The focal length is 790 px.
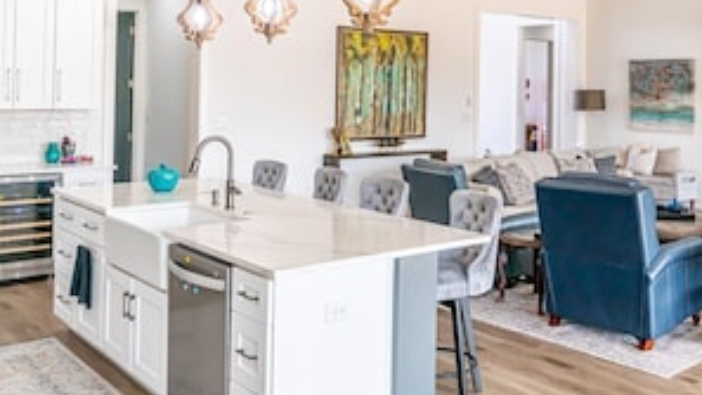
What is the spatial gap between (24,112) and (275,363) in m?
4.55

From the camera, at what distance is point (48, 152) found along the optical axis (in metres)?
6.71

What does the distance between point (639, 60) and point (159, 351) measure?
8248 millimetres

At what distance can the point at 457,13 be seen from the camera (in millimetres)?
9351

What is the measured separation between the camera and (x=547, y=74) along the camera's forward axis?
11919 mm

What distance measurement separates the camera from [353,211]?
14.2ft

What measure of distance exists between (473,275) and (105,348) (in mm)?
2008

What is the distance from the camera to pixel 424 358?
3.48 meters

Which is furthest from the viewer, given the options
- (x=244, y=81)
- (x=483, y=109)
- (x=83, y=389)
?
(x=483, y=109)

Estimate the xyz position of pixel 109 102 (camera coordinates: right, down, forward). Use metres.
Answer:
(-2.03, -0.83, 7.04)

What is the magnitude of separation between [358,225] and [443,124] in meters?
5.75

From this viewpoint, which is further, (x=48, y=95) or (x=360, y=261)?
(x=48, y=95)

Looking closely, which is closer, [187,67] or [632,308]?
[632,308]

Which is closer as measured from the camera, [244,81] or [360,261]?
[360,261]

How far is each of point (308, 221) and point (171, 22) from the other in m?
5.09

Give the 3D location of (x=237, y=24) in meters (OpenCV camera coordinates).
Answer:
(-1.06, -1.65, 7.60)

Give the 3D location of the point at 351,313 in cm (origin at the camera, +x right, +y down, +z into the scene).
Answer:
(1, 45, 324)

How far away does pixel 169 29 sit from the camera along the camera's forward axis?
8.50 meters

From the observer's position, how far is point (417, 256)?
11.2 ft

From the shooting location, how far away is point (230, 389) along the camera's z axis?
3316 mm

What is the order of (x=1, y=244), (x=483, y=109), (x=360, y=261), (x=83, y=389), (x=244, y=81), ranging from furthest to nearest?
(x=483, y=109)
(x=244, y=81)
(x=1, y=244)
(x=83, y=389)
(x=360, y=261)

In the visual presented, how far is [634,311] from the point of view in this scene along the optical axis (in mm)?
4597

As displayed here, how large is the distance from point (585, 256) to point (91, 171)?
4.03m
